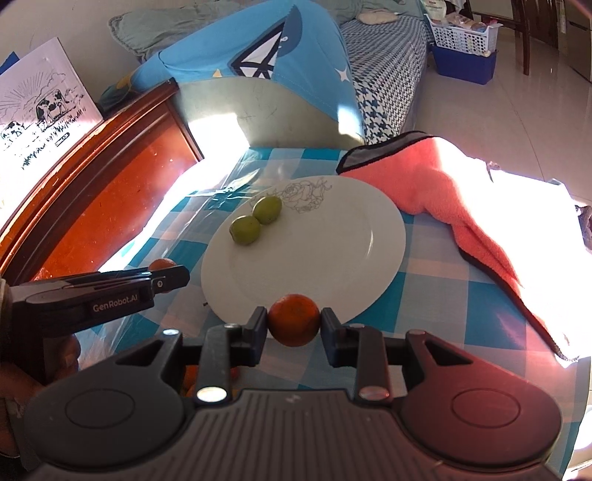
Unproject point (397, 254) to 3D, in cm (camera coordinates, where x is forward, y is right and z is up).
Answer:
(21.8, 8.8, -0.5)

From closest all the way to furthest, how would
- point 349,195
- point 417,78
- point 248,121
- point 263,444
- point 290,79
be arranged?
point 263,444, point 349,195, point 290,79, point 248,121, point 417,78

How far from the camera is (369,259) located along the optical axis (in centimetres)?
23.2

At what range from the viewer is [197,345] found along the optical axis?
0.087m

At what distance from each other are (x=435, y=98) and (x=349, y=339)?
1.466 meters

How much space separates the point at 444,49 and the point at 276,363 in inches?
70.19

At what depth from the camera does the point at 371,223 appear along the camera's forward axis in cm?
25.8

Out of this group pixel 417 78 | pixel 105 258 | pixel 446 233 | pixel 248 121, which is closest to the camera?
pixel 446 233

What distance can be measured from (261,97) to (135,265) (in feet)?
1.013

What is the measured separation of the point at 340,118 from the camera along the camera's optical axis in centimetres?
34.9

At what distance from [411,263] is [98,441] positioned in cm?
24.2

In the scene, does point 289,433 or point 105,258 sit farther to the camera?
point 105,258

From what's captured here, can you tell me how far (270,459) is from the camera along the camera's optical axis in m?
0.038

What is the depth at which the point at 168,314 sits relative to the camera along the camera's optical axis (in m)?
0.272

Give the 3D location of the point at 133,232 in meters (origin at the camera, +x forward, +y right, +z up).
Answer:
(0.407, -0.266, 0.027)

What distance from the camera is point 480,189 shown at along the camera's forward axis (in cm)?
20.6

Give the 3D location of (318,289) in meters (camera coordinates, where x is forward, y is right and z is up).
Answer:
(0.233, 0.023, -0.034)

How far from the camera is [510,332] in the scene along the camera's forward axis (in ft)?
0.512

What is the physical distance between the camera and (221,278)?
0.878 ft

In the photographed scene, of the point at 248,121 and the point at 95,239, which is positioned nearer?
the point at 95,239

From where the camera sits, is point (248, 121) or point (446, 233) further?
point (248, 121)

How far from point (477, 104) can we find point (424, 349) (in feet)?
4.783

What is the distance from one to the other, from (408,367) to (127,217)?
1.478ft
